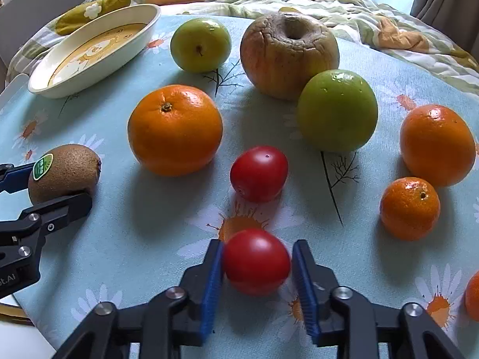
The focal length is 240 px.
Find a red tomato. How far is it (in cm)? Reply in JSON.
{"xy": [259, 173], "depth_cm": 12.4}
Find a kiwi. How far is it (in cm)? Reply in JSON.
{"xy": [73, 171], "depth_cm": 12.2}
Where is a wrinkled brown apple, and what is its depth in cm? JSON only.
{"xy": [285, 48], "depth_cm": 13.3}
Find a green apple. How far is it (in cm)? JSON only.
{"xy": [200, 43], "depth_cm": 16.7}
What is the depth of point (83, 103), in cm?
19.6
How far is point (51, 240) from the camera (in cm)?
12.8
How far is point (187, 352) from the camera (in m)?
0.10
